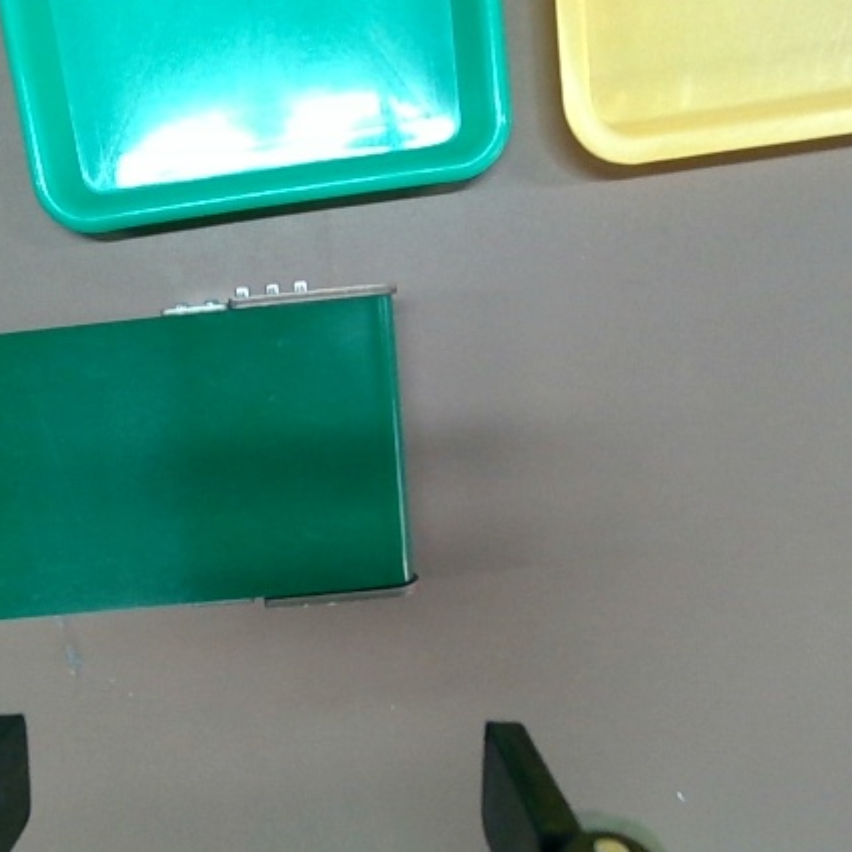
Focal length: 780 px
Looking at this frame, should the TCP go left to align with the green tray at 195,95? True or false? true
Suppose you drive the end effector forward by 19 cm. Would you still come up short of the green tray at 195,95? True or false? true
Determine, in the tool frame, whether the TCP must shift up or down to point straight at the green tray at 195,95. up
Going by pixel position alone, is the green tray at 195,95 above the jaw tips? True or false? true
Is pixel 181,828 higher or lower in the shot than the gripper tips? lower
